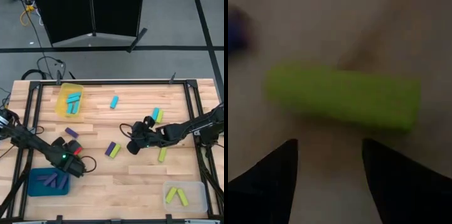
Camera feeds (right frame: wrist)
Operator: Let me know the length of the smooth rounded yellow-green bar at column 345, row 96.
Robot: Around 7.8 cm long.
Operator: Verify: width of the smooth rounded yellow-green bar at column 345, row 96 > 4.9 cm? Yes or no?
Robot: No.
